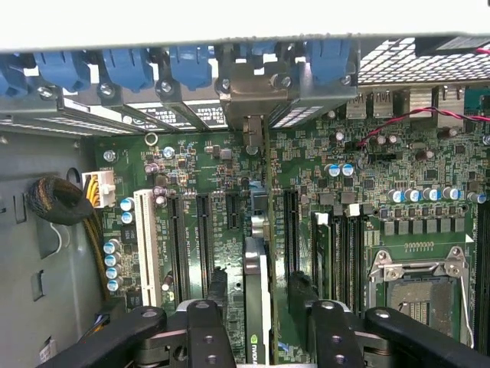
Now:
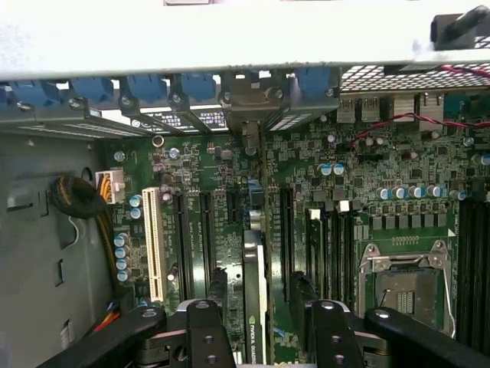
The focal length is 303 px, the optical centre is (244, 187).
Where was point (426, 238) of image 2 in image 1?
[442, 244]
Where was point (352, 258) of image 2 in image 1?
[362, 266]
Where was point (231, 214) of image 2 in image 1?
[231, 218]
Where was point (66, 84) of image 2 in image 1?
[35, 70]
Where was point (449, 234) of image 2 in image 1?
[467, 240]
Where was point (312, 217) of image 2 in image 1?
[319, 222]
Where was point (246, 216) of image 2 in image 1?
[247, 221]
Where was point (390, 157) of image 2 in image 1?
[403, 157]
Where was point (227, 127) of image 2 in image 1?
[226, 124]
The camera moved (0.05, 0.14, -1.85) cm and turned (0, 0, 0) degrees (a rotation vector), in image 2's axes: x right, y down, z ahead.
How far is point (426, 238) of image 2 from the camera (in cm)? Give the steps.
Match in image 1: (442, 244)
Lens distortion: small
Without the rotation = (442, 244) rotated by (0, 0, 0) degrees = (442, 244)
Disparity in x = 442 - 426 = 16 px
Pixels from centre = 442 - 244 = 198 px
Depth = (focal length * move right - pixels from centre * move ahead) / disparity = (303 * 0.05 - 198 * (-1.85)) / 16 = (15.15 - (-366.3)) / 16 = 381.45 / 16 = 23.8 cm
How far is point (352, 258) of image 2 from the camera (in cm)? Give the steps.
Match in image 1: (362, 266)
Lens distortion: small
Without the rotation = (362, 266) rotated by (0, 0, 0) degrees = (362, 266)
Disparity in x = 362 - 352 = 10 px
Pixels from centre = 362 - 244 = 118 px
Depth = (focal length * move right - pixels from centre * move ahead) / disparity = (303 * 0.05 - 118 * (-1.85)) / 10 = (15.15 - (-218.3)) / 10 = 233.45 / 10 = 23.3 cm
